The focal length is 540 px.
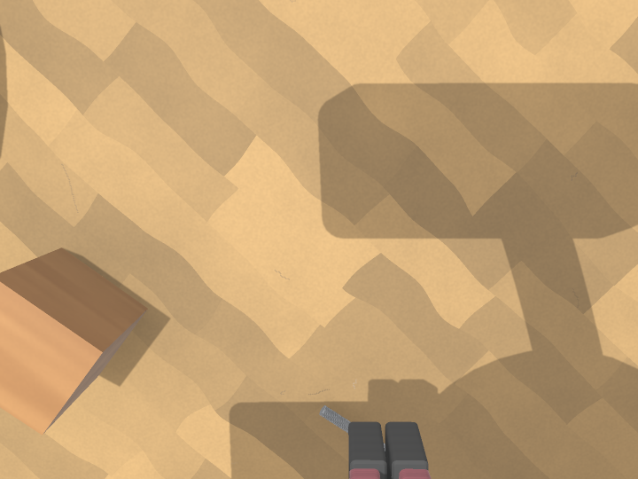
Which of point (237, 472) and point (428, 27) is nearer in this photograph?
point (428, 27)

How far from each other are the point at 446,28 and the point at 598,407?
0.351ft

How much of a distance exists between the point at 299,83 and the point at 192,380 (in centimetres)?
8.2

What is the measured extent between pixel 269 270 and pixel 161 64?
57mm

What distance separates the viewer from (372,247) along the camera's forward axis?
138 mm

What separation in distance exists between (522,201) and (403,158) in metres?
0.032

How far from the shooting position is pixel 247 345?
0.468ft

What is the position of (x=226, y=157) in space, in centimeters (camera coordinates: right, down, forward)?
(-2.3, -2.0, 13.4)

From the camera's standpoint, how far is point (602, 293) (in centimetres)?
14.0

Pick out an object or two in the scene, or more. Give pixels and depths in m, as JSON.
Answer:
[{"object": "block", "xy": [57, 334], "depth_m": 0.111}]

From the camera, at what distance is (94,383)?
5.69 inches

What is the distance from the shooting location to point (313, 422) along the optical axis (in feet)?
0.481

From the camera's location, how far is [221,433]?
147 millimetres

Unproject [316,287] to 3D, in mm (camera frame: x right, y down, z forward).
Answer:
(-1, 13, 140)

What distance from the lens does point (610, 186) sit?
0.135m

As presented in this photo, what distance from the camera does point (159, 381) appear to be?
0.144 m
